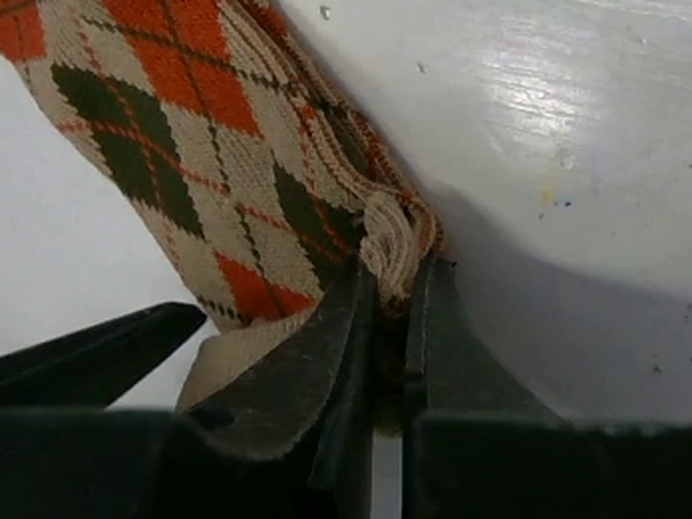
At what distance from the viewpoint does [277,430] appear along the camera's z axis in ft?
0.241

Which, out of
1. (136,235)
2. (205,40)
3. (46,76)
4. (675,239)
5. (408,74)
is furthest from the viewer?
(136,235)

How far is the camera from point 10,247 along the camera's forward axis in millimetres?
305

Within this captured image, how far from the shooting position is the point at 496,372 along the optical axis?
0.091 metres

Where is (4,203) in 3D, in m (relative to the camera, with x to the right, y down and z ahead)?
(-0.122, -0.021, 0.294)

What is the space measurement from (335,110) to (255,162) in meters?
0.025

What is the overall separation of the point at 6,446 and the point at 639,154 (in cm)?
10.2

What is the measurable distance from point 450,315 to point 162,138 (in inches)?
4.02

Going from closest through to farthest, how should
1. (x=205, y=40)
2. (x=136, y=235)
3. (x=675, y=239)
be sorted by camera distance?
(x=675, y=239) → (x=205, y=40) → (x=136, y=235)

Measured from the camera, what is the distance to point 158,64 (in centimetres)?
17.8

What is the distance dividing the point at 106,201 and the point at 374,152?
0.117 m

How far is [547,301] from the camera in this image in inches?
5.45

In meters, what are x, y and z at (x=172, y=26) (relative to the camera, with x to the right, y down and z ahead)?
(-0.038, -0.050, 0.169)

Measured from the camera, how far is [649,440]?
3.3 cm

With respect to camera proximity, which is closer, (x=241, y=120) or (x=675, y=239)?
(x=675, y=239)

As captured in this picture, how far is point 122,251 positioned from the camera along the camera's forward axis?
0.244 meters

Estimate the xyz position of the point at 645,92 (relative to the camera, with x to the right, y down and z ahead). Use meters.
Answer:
(0.045, -0.025, 0.111)

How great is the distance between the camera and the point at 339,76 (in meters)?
0.154

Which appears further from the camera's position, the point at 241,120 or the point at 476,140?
the point at 241,120

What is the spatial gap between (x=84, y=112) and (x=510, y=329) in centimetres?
12.6

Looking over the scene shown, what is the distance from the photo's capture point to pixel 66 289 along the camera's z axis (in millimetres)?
282

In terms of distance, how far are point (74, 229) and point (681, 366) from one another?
199mm

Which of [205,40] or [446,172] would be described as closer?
[446,172]
